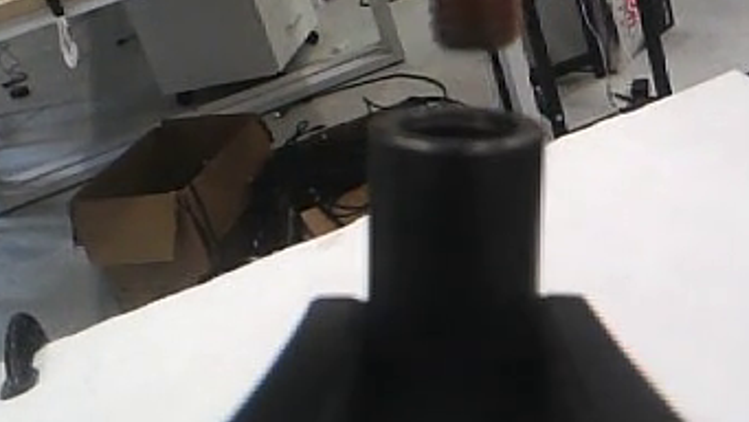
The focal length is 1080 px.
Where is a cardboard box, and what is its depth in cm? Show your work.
Position in the image: (154, 218)
Edge pixels: (99, 265), (270, 143)
Apparent size = sqrt((270 - 99)^2 + (265 - 143)^2) = 210 px
Actual size: about 40.3 cm
Distance from the camera = focal length * actual size / apparent size = 1080 * 40.3 / 210 = 207.3 cm
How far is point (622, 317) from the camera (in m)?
0.548
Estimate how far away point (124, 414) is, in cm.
58.8
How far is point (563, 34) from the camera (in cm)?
252.0
